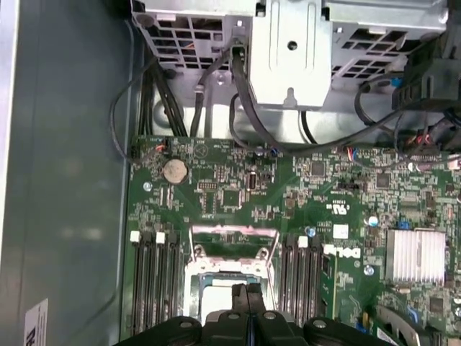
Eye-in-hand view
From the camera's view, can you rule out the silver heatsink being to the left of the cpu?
Yes
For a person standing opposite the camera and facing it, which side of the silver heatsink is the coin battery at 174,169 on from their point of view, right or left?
Right
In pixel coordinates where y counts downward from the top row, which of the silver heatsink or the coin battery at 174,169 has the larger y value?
The silver heatsink
